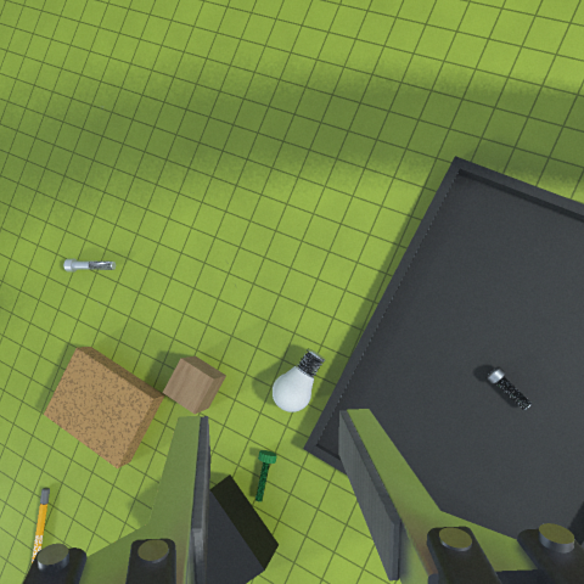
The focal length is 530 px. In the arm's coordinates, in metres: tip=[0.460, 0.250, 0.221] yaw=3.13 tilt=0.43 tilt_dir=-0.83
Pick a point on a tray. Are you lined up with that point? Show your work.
Tray: at (476, 316)
Where the gripper would land: (359, 359)
Error right in the picture ≈ 0.085 m
Error up in the picture ≈ 0.028 m
Picture right, in the arm's axes = (cos(yaw), sin(yaw)) = (cos(3.13), sin(3.13)) = (-1.000, 0.012)
Picture up, in the arm's axes = (-sin(yaw), cos(yaw)) = (-0.012, -1.000)
Move = error right · picture right + error up · picture up = 0.085 · (-1.000, 0.012) + 0.028 · (-0.012, -1.000) = (-0.085, -0.027) m
New position = tip + move = (0.460, 0.250) + (-0.085, -0.027) = (0.375, 0.223) m
Length of the move = √((-0.085)² + (-0.027)²) = 0.089 m
Lined up (within 0.02 m)? 0.089 ≥ 0.02, so no
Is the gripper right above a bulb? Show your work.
Bulb: at (297, 383)
Where the gripper would land: (359, 359)
Error right in the picture ≈ -0.045 m
Error up in the picture ≈ -0.017 m
Picture right, in the arm's axes = (cos(yaw), sin(yaw)) = (cos(3.13), sin(3.13)) = (-1.000, 0.012)
Picture up, in the arm's axes = (-sin(yaw), cos(yaw)) = (-0.012, -1.000)
Move = error right · picture right + error up · picture up = -0.045 · (-1.000, 0.012) + (-0.017) · (-0.012, -1.000) = (0.045, 0.016) m
New position = tip + move = (0.460, 0.250) + (0.045, 0.016) = (0.505, 0.266) m
Length of the move = √(0.045² + 0.016²) = 0.048 m
Lined up (within 0.02 m)? 0.048 ≥ 0.02, so no
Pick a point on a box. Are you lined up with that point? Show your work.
Box: at (104, 405)
Where the gripper would land: (359, 359)
Error right in the picture ≈ -0.213 m
Error up in the picture ≈ -0.033 m
Picture right, in the arm's axes = (cos(yaw), sin(yaw)) = (cos(3.13), sin(3.13)) = (-1.000, 0.012)
Picture up, in the arm's axes = (-sin(yaw), cos(yaw)) = (-0.012, -1.000)
Move = error right · picture right + error up · picture up = -0.213 · (-1.000, 0.012) + (-0.033) · (-0.012, -1.000) = (0.213, 0.030) m
New position = tip + move = (0.460, 0.250) + (0.213, 0.030) = (0.673, 0.280) m
Length of the move = √(0.213² + 0.030²) = 0.215 m
Lined up (within 0.02 m)? 0.215 ≥ 0.02, so no
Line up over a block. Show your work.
Block: at (194, 383)
Where the gripper would land: (359, 359)
Error right in the picture ≈ -0.127 m
Error up in the picture ≈ -0.015 m
Picture right, in the arm's axes = (cos(yaw), sin(yaw)) = (cos(3.13), sin(3.13)) = (-1.000, 0.012)
Picture up, in the arm's axes = (-sin(yaw), cos(yaw)) = (-0.012, -1.000)
Move = error right · picture right + error up · picture up = -0.127 · (-1.000, 0.012) + (-0.015) · (-0.012, -1.000) = (0.127, 0.013) m
New position = tip + move = (0.460, 0.250) + (0.127, 0.013) = (0.587, 0.263) m
Length of the move = √(0.127² + 0.013²) = 0.128 m
Lined up to begin with (within 0.02 m)? 0.128 ≥ 0.02, so no
